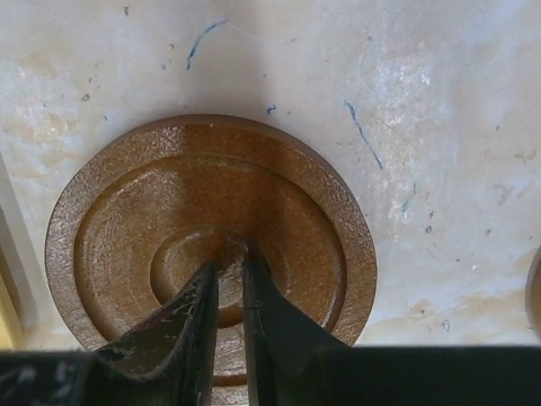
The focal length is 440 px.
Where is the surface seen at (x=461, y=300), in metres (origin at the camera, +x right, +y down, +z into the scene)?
(0.067, 0.035, 0.160)

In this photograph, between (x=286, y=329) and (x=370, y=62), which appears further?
(x=370, y=62)

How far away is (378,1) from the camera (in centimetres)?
12.1

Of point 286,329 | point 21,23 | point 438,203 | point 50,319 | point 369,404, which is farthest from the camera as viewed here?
point 50,319

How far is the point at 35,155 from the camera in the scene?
0.458 ft

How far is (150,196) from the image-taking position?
0.446 feet

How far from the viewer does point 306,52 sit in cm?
12.6

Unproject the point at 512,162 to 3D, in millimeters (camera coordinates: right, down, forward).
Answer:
(74, -12, 139)

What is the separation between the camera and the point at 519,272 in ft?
0.507

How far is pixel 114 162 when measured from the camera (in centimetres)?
13.1

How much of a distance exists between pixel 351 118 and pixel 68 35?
3.40 inches

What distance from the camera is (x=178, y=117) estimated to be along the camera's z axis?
0.432ft

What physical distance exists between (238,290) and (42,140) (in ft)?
0.267

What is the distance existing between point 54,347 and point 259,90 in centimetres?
13.2

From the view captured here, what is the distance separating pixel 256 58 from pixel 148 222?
0.199ft

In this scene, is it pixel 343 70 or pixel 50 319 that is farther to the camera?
pixel 50 319

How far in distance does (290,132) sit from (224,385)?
0.098 meters

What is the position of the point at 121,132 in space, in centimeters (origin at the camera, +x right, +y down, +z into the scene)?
(-4.7, -2.2, 13.6)

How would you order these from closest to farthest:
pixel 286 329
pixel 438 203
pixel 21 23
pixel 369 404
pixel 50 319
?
1. pixel 369 404
2. pixel 286 329
3. pixel 21 23
4. pixel 438 203
5. pixel 50 319

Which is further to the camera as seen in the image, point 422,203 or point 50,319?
point 50,319

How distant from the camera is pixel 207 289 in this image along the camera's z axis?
119 mm

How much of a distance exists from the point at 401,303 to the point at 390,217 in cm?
3.5

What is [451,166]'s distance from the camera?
140 mm
